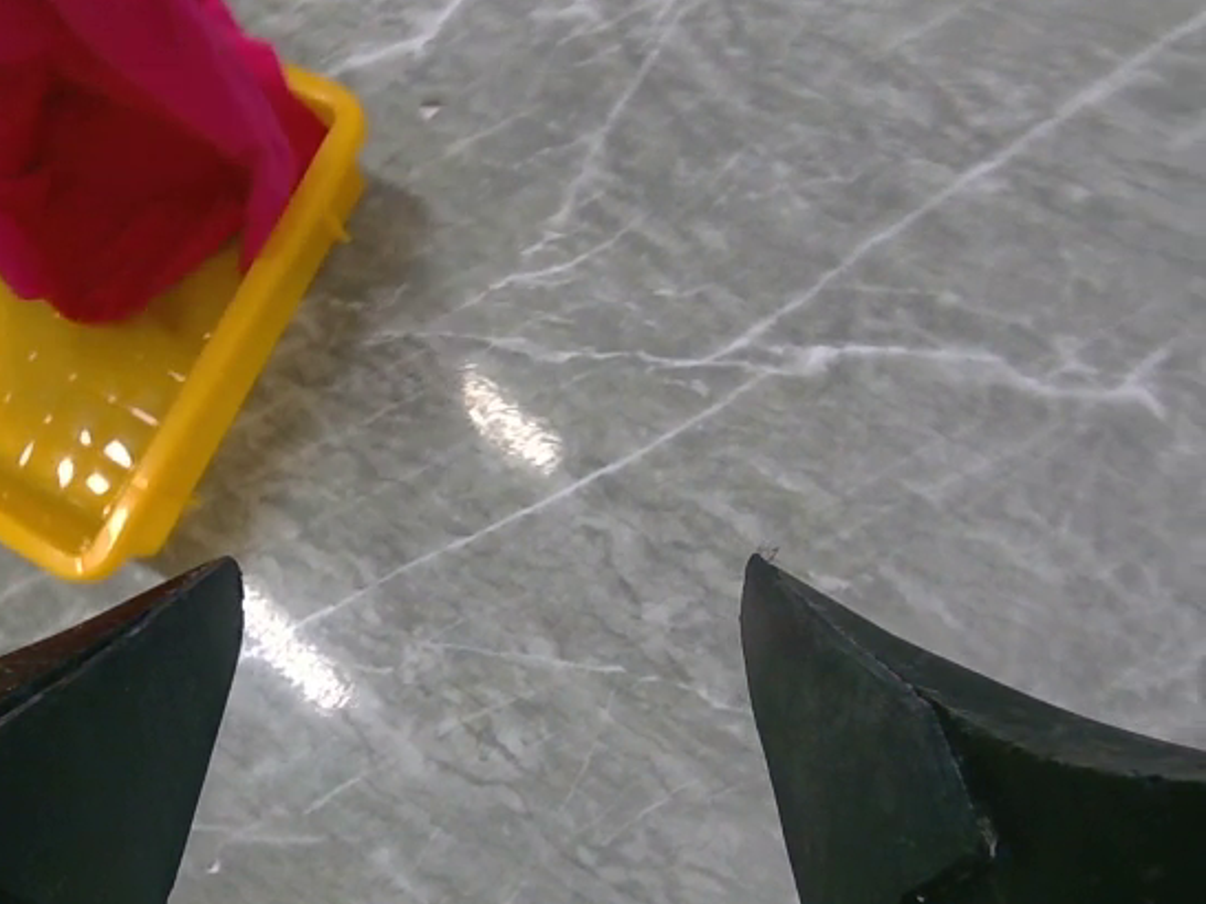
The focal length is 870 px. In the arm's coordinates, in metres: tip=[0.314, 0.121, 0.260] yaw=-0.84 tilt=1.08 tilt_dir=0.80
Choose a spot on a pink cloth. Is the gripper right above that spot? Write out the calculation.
Pink cloth: at (71, 102)
Going straight down, the gripper lands at: (578, 622)
Error right in the image: about -0.183 m
Error up in the image: about 0.192 m
Image right, in the arm's axes = (cos(yaw), sin(yaw)) = (cos(-0.84), sin(-0.84)) = (0.667, -0.745)
Image up, in the arm's axes = (-sin(yaw), cos(yaw)) = (0.745, 0.667)
Move = error right * image right + error up * image up = -0.183 * (0.667, -0.745) + 0.192 * (0.745, 0.667) = (0.021, 0.264) m
New position = tip + move = (0.314, 0.121) + (0.021, 0.264) = (0.335, 0.385) m
Length of the move = sqrt(0.021^2 + 0.264^2) = 0.265 m
Lined up (within 0.02 m)? 0.265 >= 0.02, so no
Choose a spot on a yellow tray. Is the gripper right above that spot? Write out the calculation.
Yellow tray: at (67, 435)
Going straight down, the gripper lands at: (578, 622)
Error right in the image: about -0.260 m
Error up in the image: about 0.095 m
Image right, in the arm's axes = (cos(yaw), sin(yaw)) = (cos(-0.84), sin(-0.84)) = (0.667, -0.745)
Image up, in the arm's axes = (-sin(yaw), cos(yaw)) = (0.745, 0.667)
Move = error right * image right + error up * image up = -0.260 * (0.667, -0.745) + 0.095 * (0.745, 0.667) = (-0.103, 0.257) m
New position = tip + move = (0.314, 0.121) + (-0.103, 0.257) = (0.211, 0.378) m
Length of the move = sqrt((-0.103)^2 + 0.257^2) = 0.277 m
Lined up (within 0.02 m)? 0.277 >= 0.02, so no
